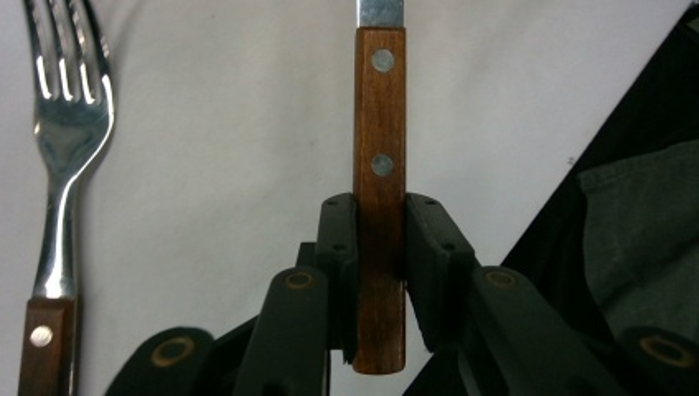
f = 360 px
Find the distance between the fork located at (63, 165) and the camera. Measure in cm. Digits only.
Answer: 11.9
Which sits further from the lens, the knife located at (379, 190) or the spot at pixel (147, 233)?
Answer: spot at pixel (147, 233)
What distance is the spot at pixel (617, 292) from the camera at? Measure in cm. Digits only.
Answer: 20.8
